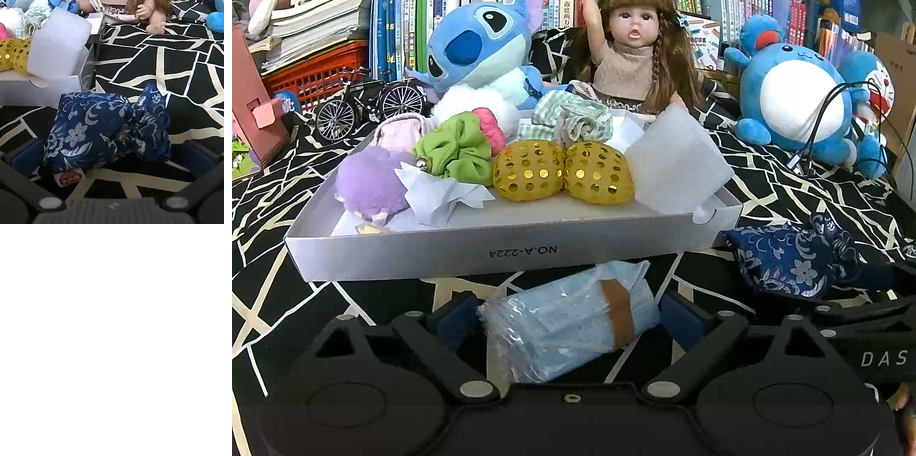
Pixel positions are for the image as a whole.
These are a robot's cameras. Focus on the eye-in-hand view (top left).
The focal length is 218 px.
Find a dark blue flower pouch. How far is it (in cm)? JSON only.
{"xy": [108, 130], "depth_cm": 13.8}
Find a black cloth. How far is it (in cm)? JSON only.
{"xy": [218, 91], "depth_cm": 21.5}
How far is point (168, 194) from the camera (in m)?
0.13
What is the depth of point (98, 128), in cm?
13.8
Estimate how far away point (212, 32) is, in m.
0.36
